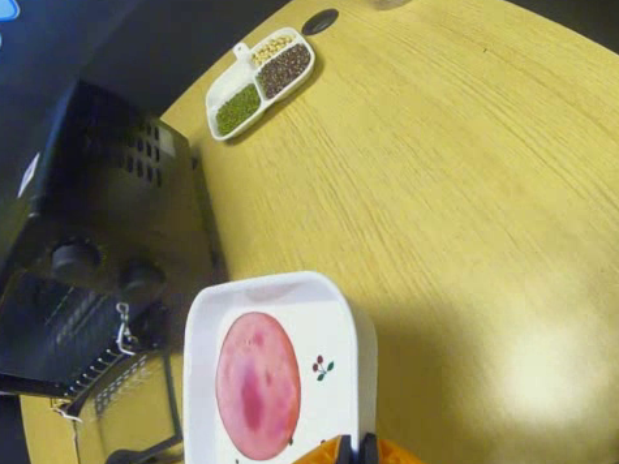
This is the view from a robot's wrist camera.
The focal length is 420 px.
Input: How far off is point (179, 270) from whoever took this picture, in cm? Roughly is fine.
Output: 35
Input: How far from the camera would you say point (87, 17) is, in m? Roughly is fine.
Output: 0.53
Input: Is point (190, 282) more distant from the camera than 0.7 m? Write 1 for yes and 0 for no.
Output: 0
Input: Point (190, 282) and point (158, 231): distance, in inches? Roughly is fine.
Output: 2
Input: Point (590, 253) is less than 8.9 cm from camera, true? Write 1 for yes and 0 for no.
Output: 0
